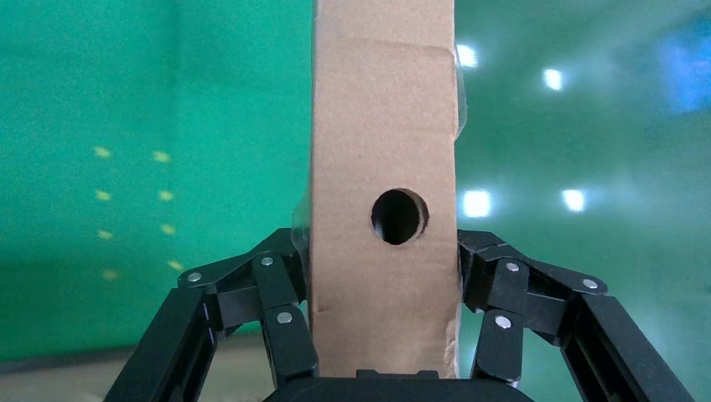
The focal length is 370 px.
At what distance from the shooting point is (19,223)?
0.452m

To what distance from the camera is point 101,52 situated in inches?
20.70

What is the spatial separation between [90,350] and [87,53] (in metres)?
0.410

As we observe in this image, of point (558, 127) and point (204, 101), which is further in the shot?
point (558, 127)

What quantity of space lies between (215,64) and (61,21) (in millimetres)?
206

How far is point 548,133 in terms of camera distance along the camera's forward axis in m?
0.789

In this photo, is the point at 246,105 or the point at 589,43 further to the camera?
the point at 589,43

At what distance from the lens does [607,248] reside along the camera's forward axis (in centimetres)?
77.4

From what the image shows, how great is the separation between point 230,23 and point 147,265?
0.410m

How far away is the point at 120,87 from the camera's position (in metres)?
0.527

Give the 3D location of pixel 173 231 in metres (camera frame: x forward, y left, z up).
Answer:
(0.530, 0.268, -0.039)

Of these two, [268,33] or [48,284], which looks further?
[268,33]

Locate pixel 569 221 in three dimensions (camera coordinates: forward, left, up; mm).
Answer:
(770, -449, -35)

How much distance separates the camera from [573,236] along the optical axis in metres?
0.767

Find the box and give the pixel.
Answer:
(385, 210)

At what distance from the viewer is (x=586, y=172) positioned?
78.9 cm

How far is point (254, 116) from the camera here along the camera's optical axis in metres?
0.601

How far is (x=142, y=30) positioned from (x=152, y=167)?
8.51 inches
